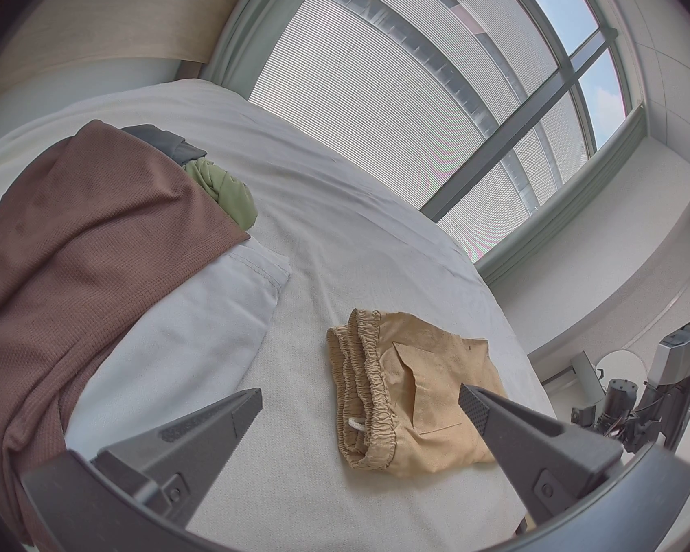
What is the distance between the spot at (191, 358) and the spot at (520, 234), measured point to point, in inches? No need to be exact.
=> 82 inches
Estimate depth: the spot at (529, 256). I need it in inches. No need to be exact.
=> 62 inches
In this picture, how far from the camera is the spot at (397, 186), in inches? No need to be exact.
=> 52 inches
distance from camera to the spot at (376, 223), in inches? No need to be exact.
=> 23 inches
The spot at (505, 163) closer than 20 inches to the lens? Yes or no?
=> no
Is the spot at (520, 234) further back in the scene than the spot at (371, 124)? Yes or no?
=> yes
